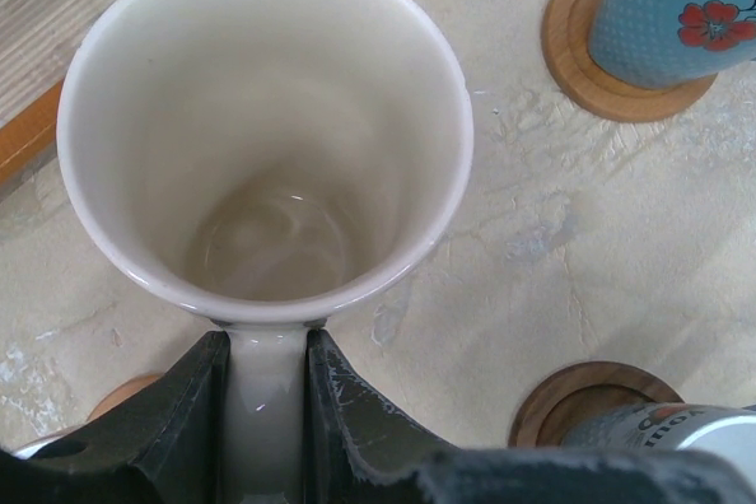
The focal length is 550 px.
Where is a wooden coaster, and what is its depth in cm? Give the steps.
Position in the image: (588, 388)
Opposite edges: (513, 423), (650, 375)
Size in the image = √((650 - 513)² + (423 - 375)²) = 145 px
Real size ≈ 6.8 cm
Distance = focal length × real size / size in the image = 550 × 6.8 / 145 = 25.8 cm
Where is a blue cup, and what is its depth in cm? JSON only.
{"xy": [715, 1], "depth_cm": 18.6}
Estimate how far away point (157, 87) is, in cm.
14.2
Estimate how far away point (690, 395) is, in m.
0.258
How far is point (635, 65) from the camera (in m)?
0.248
